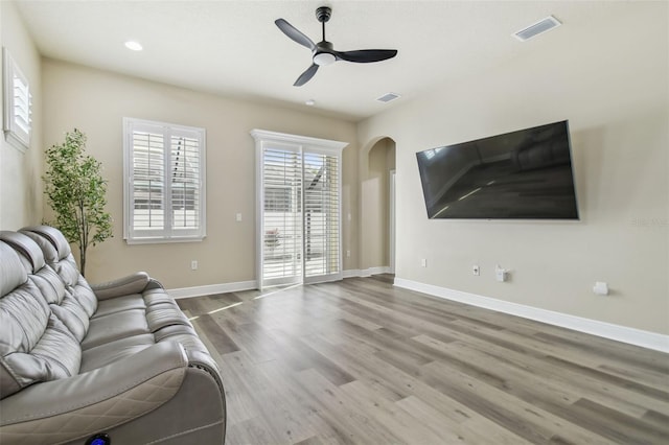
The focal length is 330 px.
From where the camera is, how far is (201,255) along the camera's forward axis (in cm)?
495

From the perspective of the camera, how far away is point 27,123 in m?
3.14

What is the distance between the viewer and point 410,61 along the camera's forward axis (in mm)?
3939

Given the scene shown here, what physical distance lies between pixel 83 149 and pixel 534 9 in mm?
5004

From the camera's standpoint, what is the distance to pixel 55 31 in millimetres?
3355

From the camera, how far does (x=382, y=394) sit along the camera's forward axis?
7.09ft

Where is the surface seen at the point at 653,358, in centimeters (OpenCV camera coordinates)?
(259, 111, 272)

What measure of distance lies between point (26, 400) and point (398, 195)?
5103 millimetres

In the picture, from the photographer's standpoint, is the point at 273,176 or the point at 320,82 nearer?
the point at 320,82

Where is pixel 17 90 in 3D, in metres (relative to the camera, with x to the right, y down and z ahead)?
(-2.68, -1.12, 2.82)

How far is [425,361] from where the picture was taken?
2645 mm

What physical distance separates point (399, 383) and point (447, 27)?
3.22m

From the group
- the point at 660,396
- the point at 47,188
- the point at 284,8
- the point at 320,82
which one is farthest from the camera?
the point at 320,82

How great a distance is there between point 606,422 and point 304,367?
74.4 inches

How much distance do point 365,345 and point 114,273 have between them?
344cm

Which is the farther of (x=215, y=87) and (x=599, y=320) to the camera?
(x=215, y=87)

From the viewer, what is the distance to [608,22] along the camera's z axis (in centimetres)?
317

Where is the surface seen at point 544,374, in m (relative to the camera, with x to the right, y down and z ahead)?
(1.52, 1.11, 2.43)

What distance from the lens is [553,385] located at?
2.27 meters

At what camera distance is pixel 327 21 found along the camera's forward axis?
3.07 m

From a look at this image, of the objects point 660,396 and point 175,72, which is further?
point 175,72

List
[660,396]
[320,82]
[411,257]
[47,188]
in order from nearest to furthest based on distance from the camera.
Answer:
1. [660,396]
2. [47,188]
3. [320,82]
4. [411,257]

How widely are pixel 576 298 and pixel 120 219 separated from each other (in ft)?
17.8
